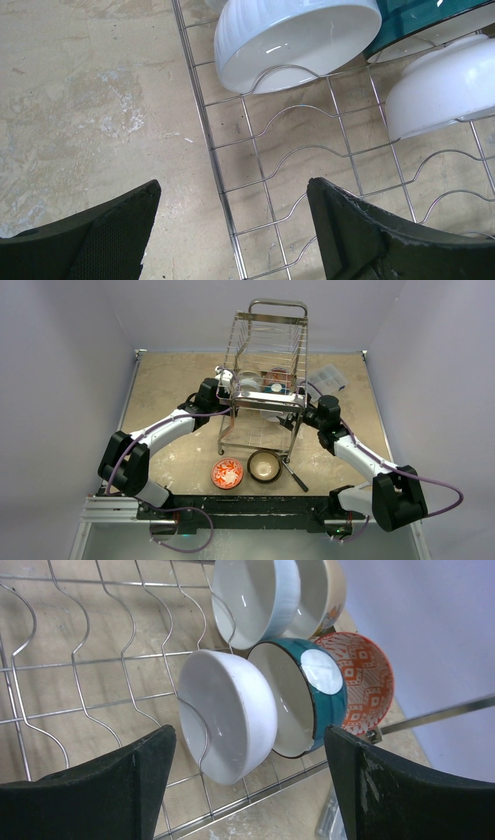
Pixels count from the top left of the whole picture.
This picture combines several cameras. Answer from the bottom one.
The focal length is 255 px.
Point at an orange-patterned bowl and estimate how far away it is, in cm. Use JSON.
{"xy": [362, 679], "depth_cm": 31.9}
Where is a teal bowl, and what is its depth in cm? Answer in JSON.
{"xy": [297, 697], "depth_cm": 23.3}
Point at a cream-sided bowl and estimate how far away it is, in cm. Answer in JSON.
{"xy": [323, 592], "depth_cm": 27.1}
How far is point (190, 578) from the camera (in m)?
0.353
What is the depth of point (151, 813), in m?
0.114
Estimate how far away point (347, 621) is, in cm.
49.6
